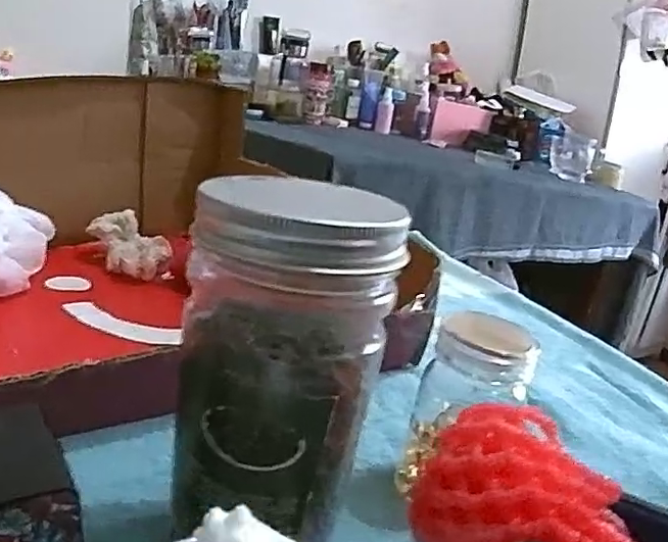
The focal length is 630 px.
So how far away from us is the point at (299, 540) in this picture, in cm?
The point at (299, 540) sits about 17.6 cm away.
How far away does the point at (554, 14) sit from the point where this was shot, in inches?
76.2 in.
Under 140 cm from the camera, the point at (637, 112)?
No
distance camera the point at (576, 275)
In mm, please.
Maybe 1760 mm.
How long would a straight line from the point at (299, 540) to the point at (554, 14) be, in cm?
I get 216.0 cm.
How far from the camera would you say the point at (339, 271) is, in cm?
I'd estimate 14.9 cm.
